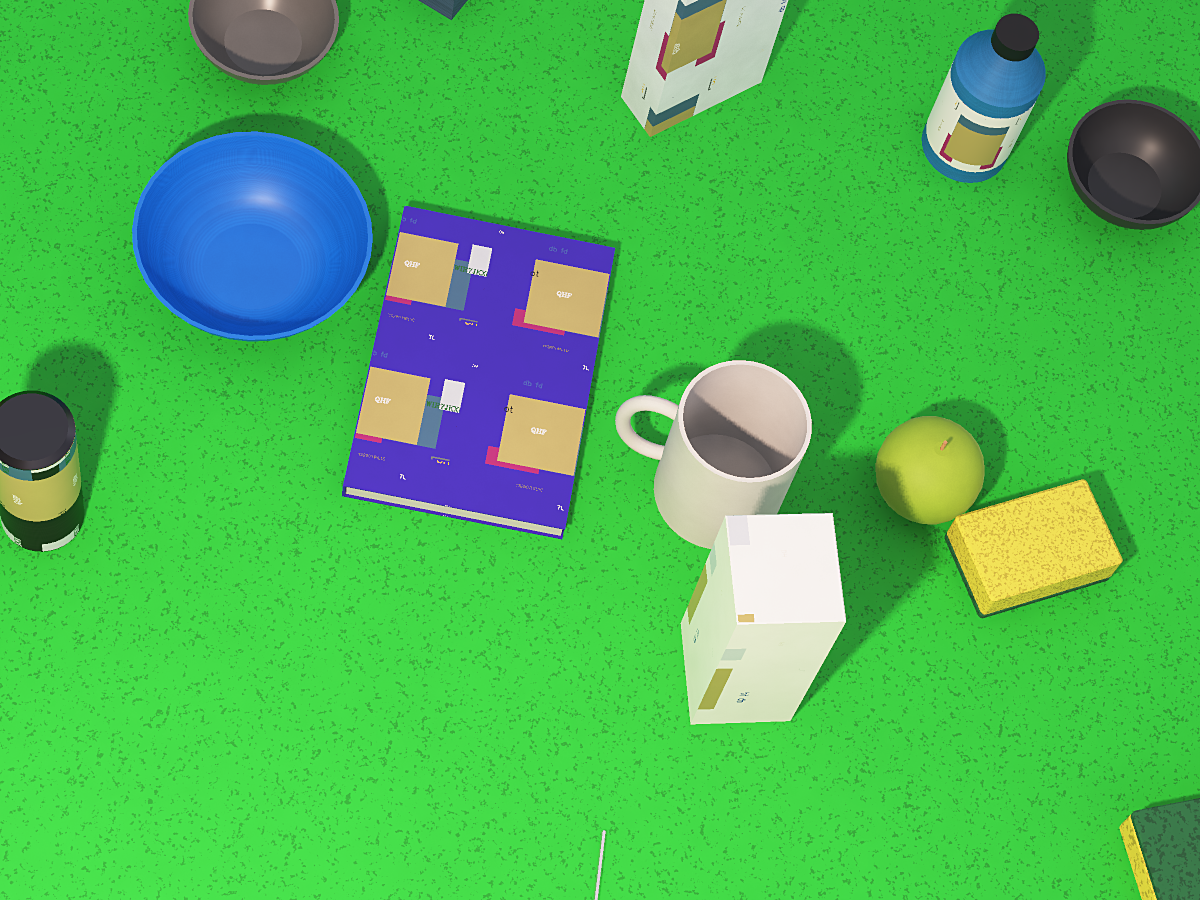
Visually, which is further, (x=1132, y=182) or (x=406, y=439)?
(x=1132, y=182)

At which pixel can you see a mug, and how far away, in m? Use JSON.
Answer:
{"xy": [731, 437], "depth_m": 1.851}

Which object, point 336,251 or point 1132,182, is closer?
point 336,251

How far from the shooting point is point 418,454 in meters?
1.80

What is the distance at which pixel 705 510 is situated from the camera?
5.808 feet

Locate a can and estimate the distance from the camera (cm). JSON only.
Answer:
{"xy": [39, 472], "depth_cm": 164.7}

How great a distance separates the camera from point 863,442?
1867 millimetres

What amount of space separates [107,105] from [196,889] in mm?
564

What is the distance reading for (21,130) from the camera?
1.89 metres

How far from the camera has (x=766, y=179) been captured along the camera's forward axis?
1947 mm

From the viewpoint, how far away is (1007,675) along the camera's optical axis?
180.7 centimetres

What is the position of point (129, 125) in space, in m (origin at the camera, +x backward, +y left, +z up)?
(-1.900, 0.326, 0.225)

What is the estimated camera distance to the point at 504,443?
1.81 m

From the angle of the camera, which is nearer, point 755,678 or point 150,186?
point 755,678

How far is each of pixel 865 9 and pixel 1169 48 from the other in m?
0.23

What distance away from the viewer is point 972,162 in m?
1.94

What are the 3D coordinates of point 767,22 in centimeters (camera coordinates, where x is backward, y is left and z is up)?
(-189.8, -11.6, 29.6)

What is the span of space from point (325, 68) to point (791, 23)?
0.34 meters

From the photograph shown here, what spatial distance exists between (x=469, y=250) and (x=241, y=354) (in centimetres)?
17.1
